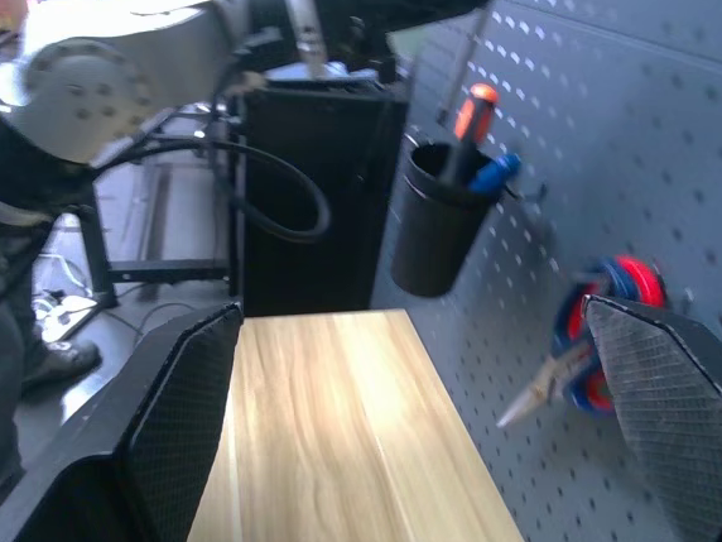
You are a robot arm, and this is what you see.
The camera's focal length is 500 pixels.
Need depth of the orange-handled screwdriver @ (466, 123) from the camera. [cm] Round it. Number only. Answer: 39
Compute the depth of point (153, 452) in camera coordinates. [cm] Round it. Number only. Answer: 7
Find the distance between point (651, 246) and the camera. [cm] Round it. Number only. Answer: 28
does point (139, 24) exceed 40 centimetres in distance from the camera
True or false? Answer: False
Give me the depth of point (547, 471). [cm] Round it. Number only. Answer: 39
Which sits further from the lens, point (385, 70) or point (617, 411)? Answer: point (385, 70)
